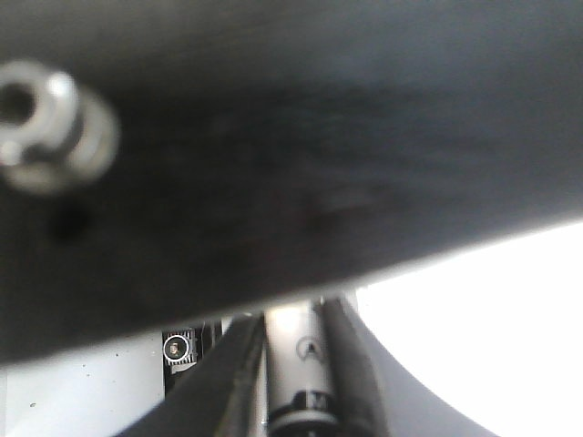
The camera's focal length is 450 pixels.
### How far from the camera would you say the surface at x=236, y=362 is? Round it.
From the lens, the surface at x=236, y=362 is about 0.08 m away.

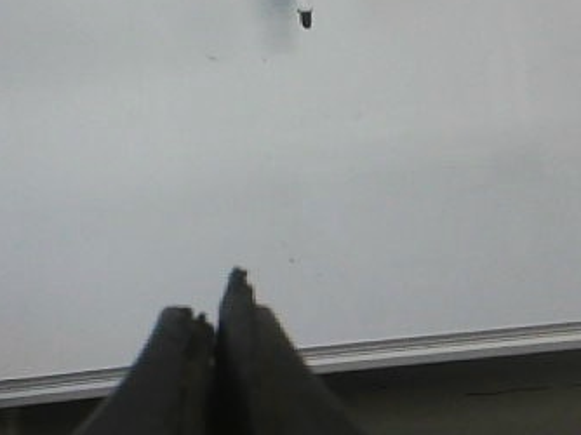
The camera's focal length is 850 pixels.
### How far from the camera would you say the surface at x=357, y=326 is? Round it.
From the lens, the surface at x=357, y=326 is about 0.49 m away.

